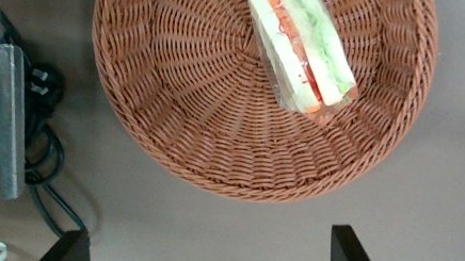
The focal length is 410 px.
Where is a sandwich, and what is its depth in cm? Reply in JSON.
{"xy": [295, 29], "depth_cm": 30.3}
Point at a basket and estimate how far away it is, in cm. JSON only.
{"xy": [171, 55], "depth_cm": 40.1}
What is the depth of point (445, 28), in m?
0.385
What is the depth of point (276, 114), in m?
0.413
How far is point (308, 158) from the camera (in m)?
0.409
